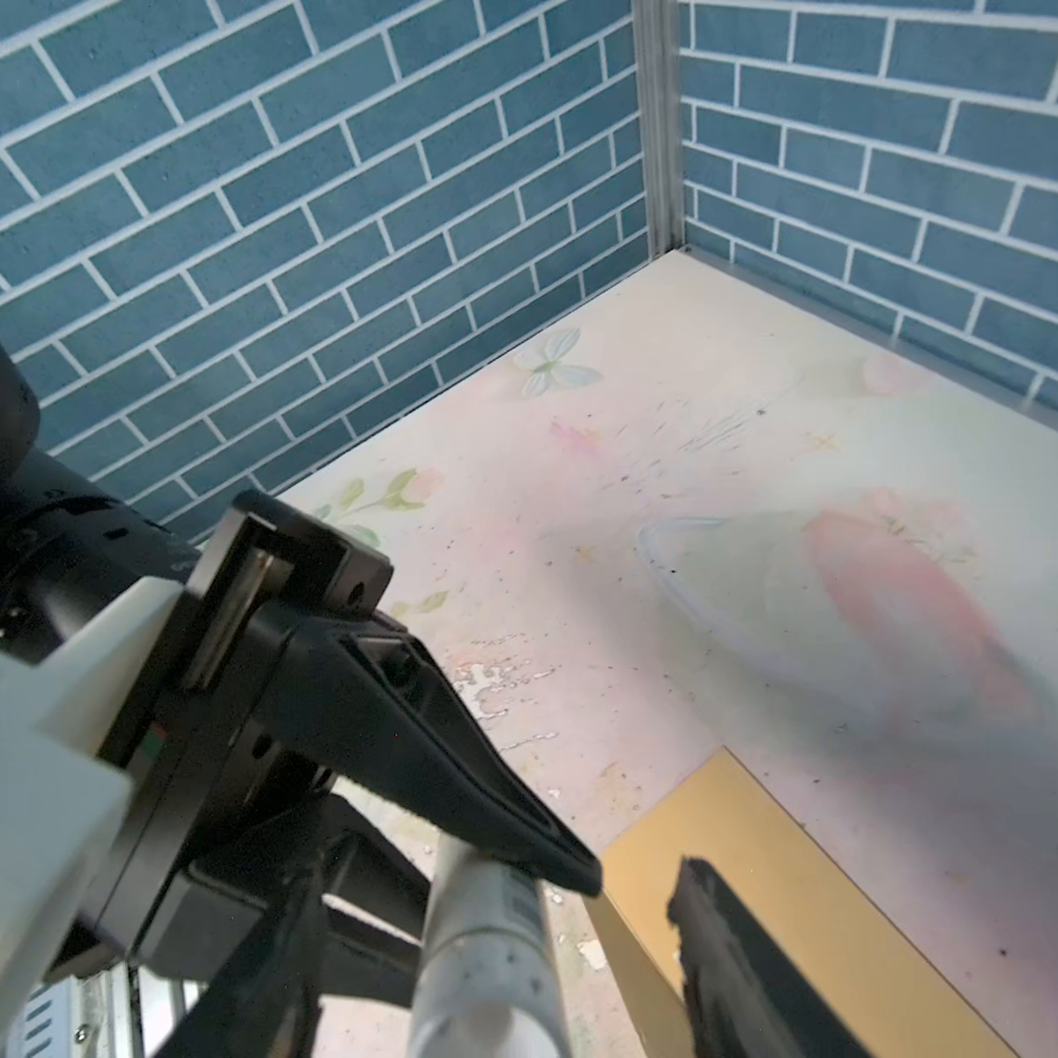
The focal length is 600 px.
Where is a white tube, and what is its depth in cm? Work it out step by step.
Position in the image: (483, 953)
Edge pixels: (421, 946), (553, 946)
Apparent size = 553 - 421 = 132 px
True size ~ 2.1 cm
Depth = focal length * true size / apparent size = 600 * 2.1 / 132 = 9.5 cm
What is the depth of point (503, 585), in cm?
50.5
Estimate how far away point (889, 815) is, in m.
0.338
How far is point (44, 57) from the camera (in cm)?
43.2
